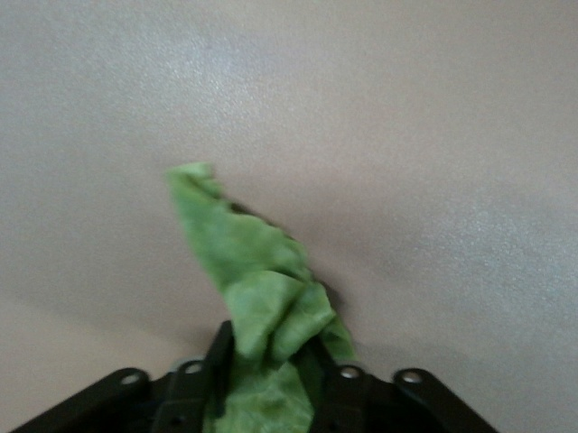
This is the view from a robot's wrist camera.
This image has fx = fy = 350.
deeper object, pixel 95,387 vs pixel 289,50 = Pixel 289,50.
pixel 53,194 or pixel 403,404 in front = Pixel 403,404.
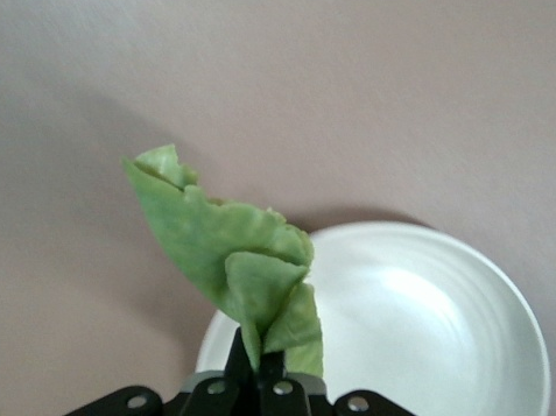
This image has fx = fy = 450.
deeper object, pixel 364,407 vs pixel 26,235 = Pixel 26,235.
